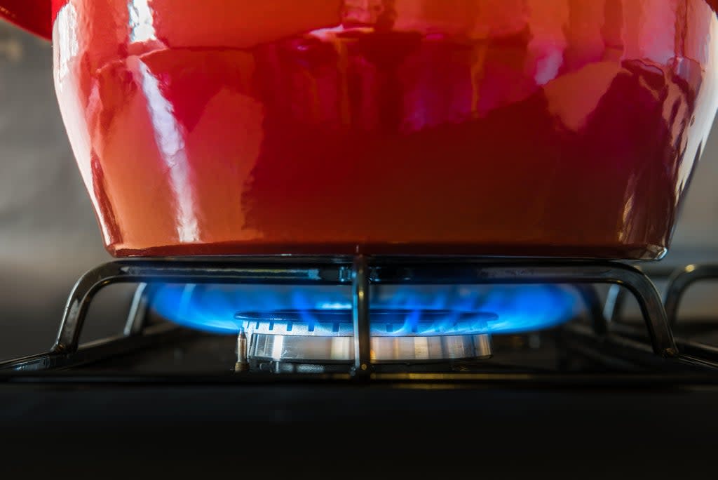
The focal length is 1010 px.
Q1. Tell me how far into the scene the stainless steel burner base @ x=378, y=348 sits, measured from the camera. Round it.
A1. 0.33 m

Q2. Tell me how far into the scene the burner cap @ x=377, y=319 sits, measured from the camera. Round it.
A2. 0.34 m

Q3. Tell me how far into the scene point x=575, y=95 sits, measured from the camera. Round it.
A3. 0.31 m

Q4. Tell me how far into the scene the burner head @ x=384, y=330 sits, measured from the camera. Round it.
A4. 0.33 m

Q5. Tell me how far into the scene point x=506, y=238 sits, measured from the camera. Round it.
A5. 0.31 m

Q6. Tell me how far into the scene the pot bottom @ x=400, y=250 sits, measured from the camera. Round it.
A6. 0.31 m

